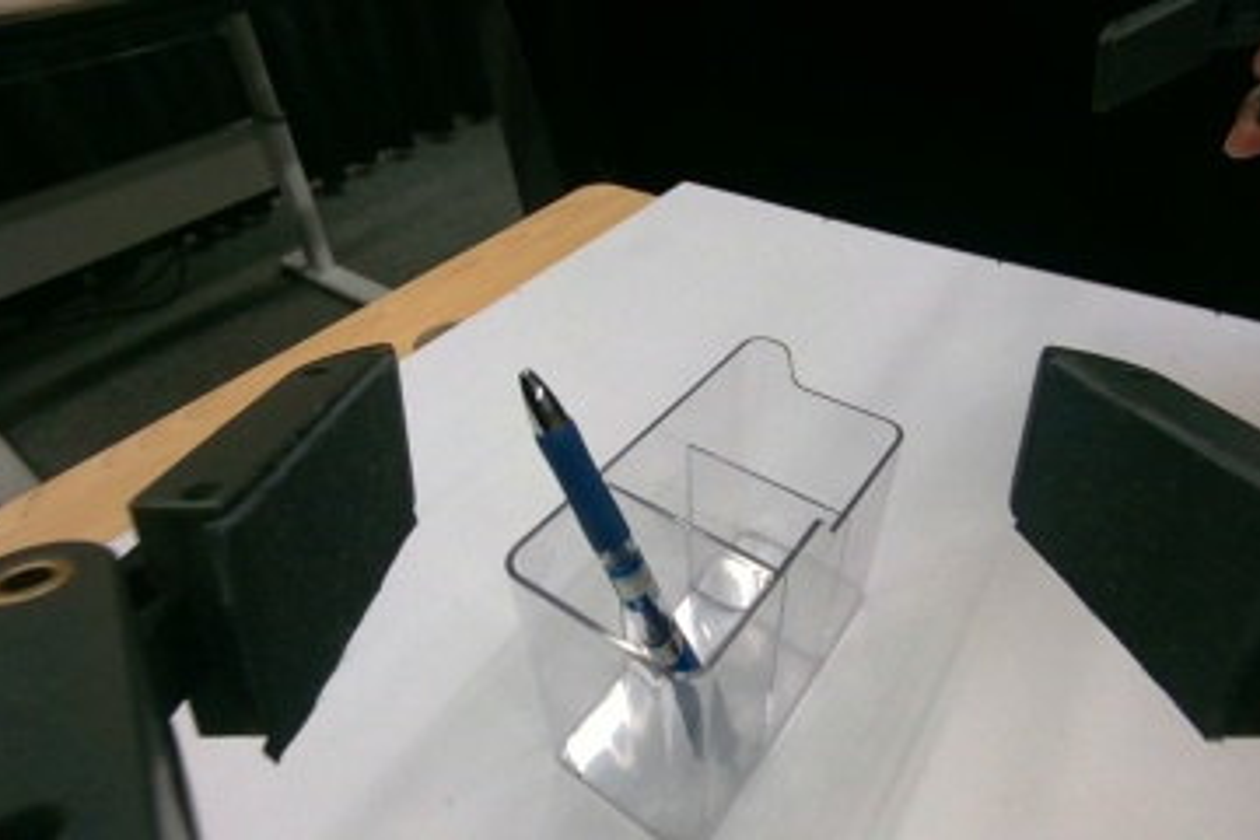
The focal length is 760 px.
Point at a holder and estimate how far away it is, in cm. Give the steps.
Position in the image: (747, 481)
Opposite edges: (561, 764), (822, 396)
Span in the image = sqrt((822 - 561)**2 + (764 - 396)**2) = 451 px
Physical span ~ 15.2 cm
Depth = focal length * physical span / span in the image = 760 * 15.2 / 451 = 25.6 cm
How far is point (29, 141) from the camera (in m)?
1.623
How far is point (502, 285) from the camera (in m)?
0.538
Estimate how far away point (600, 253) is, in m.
0.534
